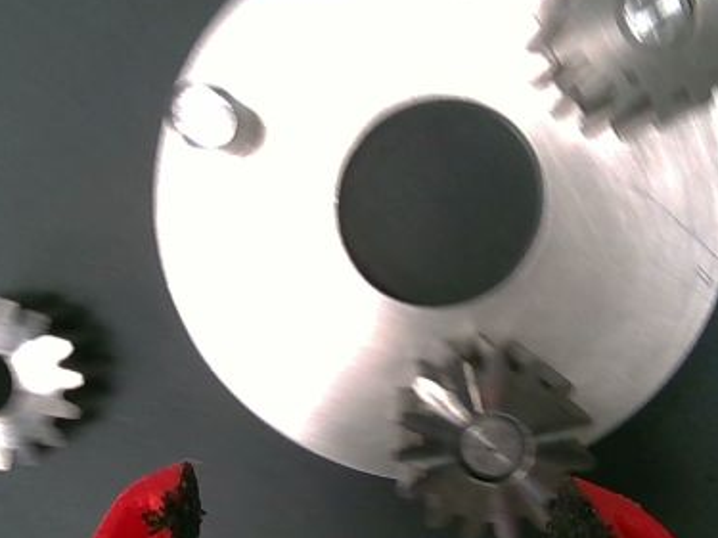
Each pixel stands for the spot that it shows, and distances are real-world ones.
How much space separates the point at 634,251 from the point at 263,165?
0.087m

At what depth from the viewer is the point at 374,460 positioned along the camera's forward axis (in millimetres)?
178

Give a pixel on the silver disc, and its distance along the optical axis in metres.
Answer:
(255, 270), 0.177 metres

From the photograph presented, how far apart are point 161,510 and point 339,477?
110 millimetres

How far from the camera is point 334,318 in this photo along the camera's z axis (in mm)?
177

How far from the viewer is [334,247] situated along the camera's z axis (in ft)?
0.578

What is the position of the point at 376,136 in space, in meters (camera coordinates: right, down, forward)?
(0.004, -0.031, 0.178)

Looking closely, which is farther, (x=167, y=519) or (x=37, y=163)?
(x=37, y=163)

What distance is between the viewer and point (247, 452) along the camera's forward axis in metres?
0.183

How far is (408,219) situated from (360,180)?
15mm

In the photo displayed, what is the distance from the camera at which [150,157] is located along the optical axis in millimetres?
181

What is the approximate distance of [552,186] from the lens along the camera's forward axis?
17.4 centimetres

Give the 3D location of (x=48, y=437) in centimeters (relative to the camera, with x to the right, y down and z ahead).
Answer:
(-7.5, 4.1, 17.3)

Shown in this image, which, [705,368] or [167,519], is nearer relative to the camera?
[167,519]

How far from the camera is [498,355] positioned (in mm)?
167

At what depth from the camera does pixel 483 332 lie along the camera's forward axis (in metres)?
0.176

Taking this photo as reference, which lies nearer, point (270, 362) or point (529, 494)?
point (529, 494)
